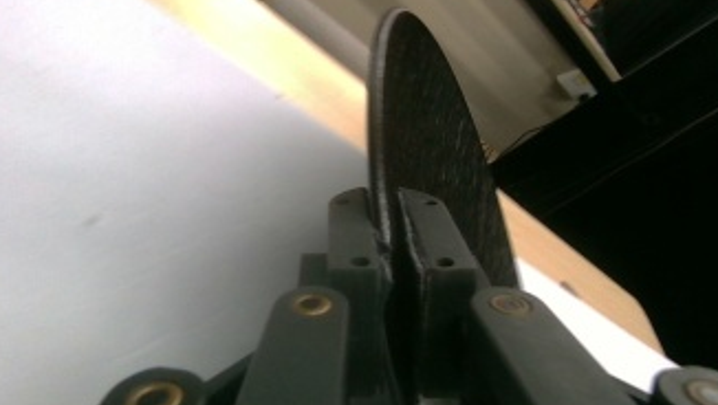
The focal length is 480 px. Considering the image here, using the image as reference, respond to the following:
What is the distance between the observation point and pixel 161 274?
127 mm

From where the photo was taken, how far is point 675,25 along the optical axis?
1475 millimetres

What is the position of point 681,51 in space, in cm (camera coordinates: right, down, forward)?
(81.0, -38.0, 123.0)

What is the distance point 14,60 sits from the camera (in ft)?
0.407

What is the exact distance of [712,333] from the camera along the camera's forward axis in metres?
1.126

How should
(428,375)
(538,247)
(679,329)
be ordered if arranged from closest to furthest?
(428,375)
(538,247)
(679,329)

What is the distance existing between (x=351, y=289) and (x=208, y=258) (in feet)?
0.247

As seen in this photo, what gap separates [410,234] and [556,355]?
3.8 centimetres

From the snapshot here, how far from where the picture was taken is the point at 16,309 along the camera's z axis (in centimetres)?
9.8

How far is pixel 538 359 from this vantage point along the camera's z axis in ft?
0.195

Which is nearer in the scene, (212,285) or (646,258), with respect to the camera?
(212,285)

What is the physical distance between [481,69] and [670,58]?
0.572 metres

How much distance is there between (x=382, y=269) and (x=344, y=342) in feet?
0.073

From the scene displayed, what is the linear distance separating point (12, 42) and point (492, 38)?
159.5 cm

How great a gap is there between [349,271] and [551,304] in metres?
0.298

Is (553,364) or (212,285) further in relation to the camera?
(212,285)

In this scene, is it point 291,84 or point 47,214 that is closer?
point 47,214

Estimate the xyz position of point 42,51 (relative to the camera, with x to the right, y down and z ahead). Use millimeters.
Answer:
(-91, -43, 132)

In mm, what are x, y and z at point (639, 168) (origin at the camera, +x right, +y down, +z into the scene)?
(815, -99, 1422)

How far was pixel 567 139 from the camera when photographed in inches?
56.88

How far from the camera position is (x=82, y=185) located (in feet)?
0.400

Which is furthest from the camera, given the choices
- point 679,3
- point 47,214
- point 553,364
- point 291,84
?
point 679,3

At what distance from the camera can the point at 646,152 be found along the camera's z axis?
4.562 feet
